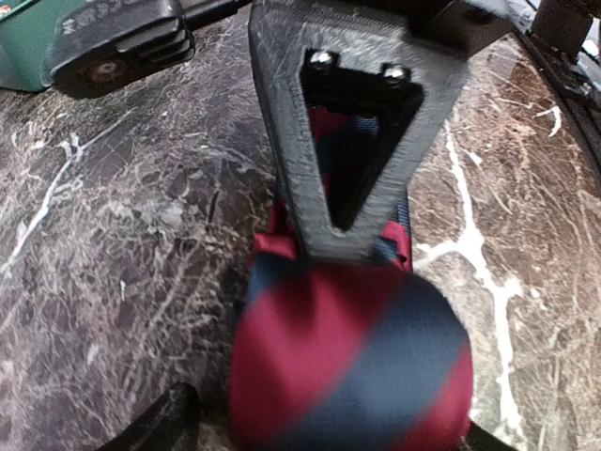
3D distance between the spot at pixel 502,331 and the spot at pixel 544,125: 0.166 m
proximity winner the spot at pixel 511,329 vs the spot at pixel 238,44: The spot at pixel 511,329
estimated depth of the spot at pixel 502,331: 0.106 m
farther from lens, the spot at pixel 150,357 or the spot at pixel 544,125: The spot at pixel 544,125
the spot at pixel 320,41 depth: 0.074 m
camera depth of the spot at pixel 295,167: 0.084 m
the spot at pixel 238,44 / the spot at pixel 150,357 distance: 0.224 m
